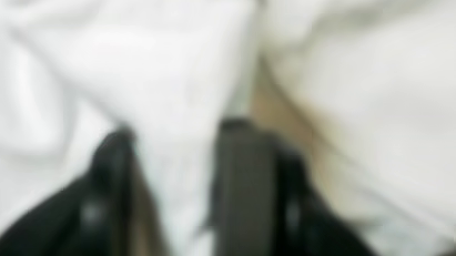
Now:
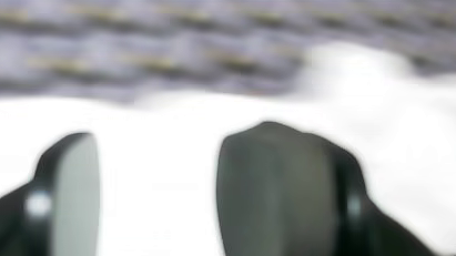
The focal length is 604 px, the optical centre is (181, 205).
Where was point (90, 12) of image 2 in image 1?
out of view
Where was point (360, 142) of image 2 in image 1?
out of view
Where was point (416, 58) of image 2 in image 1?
out of view
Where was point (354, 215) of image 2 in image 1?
on the gripper
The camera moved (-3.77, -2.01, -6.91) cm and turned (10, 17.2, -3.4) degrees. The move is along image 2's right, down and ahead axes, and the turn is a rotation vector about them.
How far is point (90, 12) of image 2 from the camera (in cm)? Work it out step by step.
In image 1: out of view, so can't triangulate
Depth by eye ≈ 23.3 cm
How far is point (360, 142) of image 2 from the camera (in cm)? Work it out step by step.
In image 1: out of view, so can't triangulate
Depth by eye ≈ 28.3 cm
